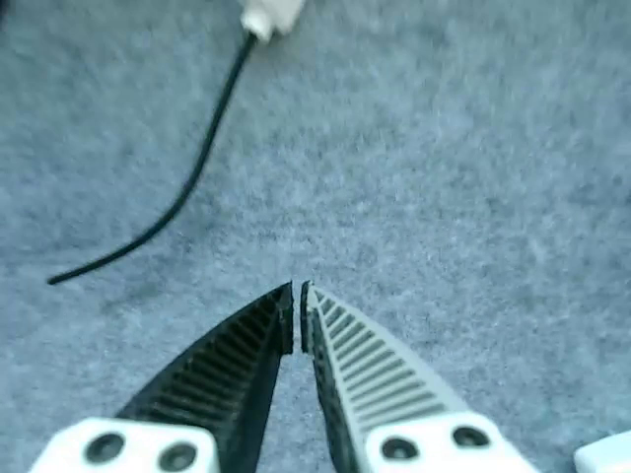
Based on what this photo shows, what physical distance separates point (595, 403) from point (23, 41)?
31.6 cm

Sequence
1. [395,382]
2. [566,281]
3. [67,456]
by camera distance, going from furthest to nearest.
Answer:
[566,281]
[395,382]
[67,456]

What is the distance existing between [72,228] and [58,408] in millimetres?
88

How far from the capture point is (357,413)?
0.277 ft

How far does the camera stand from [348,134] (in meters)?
0.20

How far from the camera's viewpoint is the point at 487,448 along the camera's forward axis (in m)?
0.07

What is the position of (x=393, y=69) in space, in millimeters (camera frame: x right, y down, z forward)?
(34, -76, 199)

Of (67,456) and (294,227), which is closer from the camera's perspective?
(67,456)

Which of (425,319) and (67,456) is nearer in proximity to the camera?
(67,456)

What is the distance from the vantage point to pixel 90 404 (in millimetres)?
215

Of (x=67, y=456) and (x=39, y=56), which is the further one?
(x=39, y=56)

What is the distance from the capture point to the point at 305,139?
0.672ft

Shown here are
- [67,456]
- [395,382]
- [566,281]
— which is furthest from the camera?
[566,281]

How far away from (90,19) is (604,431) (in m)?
0.30

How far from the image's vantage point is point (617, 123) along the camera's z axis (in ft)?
0.61

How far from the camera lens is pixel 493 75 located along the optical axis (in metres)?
0.20

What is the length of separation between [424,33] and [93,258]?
0.19 m

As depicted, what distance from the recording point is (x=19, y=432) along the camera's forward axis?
0.22m

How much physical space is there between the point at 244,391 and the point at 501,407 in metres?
0.14

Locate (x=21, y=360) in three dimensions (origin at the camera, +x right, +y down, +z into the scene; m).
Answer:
(-0.148, 0.060, 0.223)

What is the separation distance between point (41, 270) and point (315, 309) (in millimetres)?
172

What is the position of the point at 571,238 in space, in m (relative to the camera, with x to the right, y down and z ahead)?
(0.107, 0.000, 0.188)

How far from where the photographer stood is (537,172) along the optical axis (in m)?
0.19
